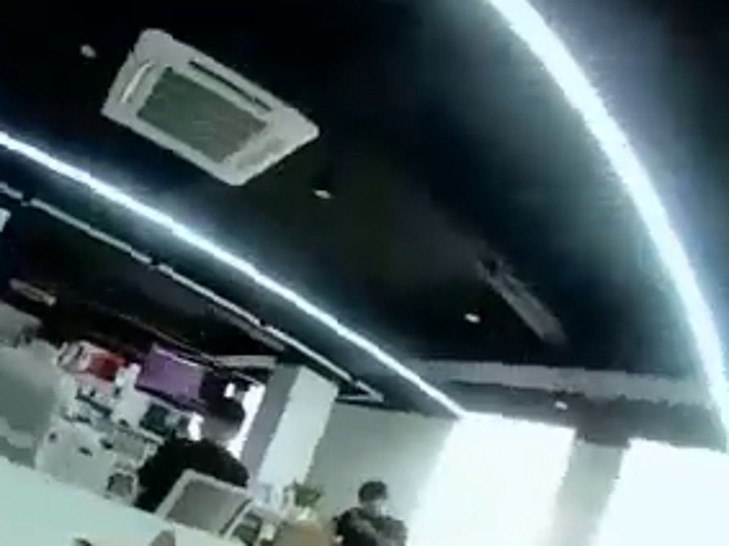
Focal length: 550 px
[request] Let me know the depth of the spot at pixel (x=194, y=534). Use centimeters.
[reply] 101 centimetres
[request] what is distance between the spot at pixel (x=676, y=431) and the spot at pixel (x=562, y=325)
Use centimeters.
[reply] 160 centimetres
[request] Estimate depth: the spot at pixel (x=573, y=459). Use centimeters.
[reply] 463 centimetres
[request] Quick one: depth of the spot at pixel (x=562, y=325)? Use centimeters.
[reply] 394 centimetres
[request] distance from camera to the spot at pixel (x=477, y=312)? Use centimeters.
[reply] 424 centimetres
